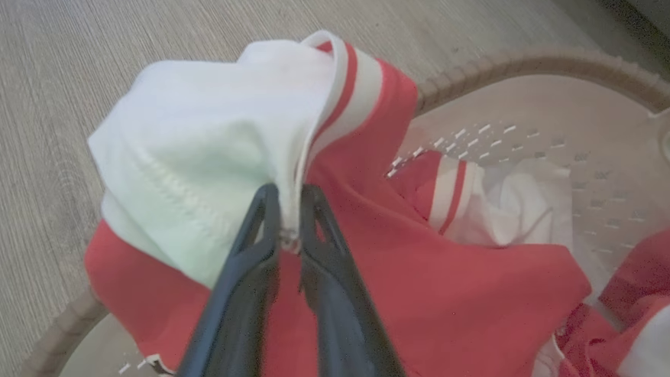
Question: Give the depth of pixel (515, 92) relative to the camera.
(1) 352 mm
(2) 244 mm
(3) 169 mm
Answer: 3

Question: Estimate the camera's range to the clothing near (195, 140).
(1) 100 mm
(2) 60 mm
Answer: 1

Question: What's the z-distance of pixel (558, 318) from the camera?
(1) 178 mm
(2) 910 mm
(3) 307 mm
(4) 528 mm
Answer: 1

